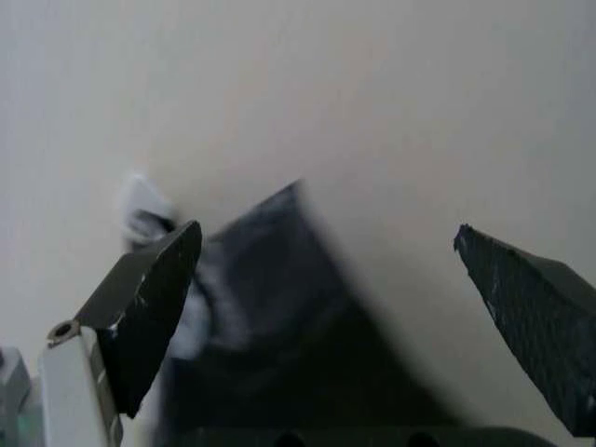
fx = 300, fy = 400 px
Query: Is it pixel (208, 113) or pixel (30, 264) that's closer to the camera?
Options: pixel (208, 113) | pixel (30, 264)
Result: pixel (208, 113)
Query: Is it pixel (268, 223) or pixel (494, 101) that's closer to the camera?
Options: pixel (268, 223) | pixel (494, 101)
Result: pixel (494, 101)
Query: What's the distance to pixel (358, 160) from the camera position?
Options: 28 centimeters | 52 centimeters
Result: 28 centimeters
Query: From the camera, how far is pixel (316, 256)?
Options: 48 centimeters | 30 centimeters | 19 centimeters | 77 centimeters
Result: 30 centimeters
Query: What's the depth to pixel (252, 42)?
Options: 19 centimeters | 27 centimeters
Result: 27 centimeters
